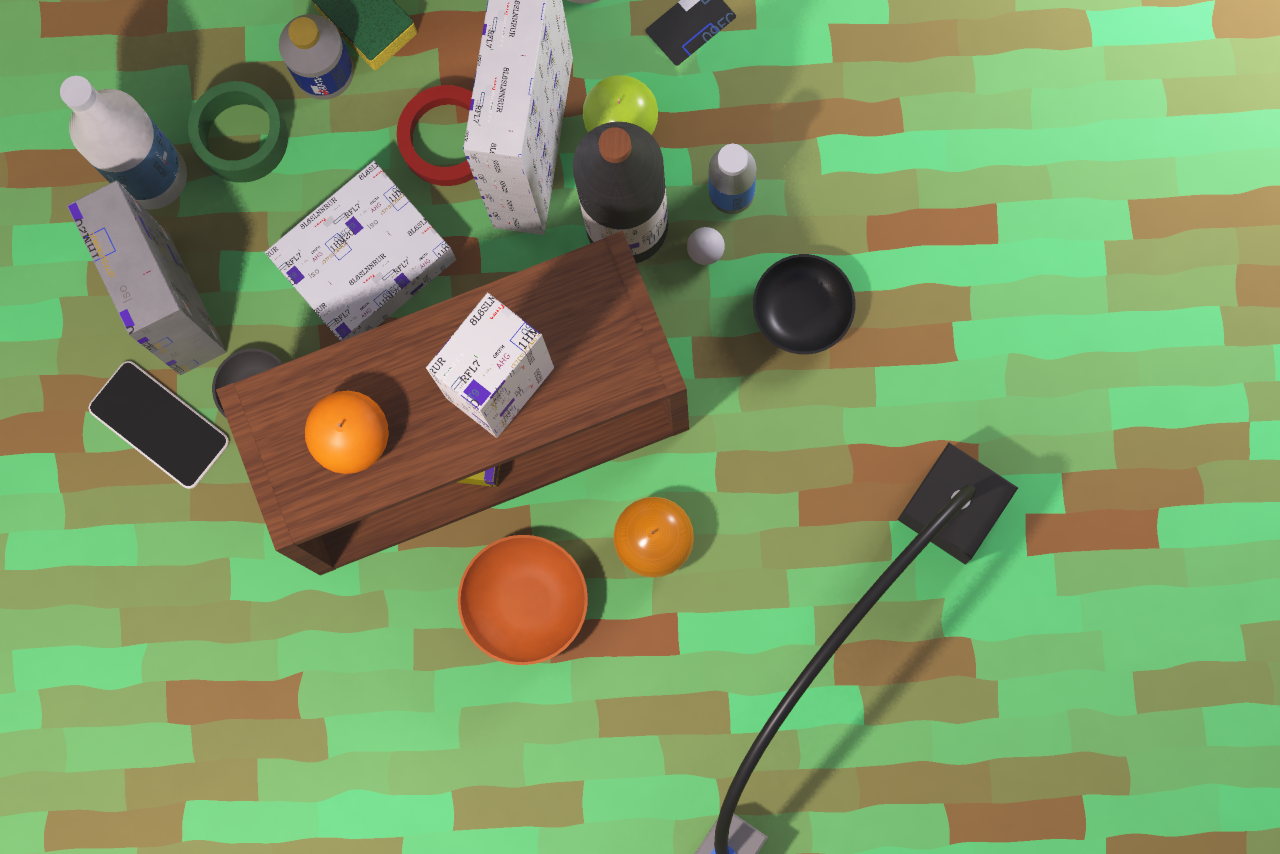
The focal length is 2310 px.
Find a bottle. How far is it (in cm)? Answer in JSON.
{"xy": [316, 56], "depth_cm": 239.0}
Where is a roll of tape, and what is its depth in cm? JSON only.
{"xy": [222, 102], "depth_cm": 247.2}
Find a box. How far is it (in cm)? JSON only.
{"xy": [519, 110], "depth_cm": 216.7}
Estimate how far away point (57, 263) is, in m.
2.474
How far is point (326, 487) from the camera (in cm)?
217.4
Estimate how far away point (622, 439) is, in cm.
240.7
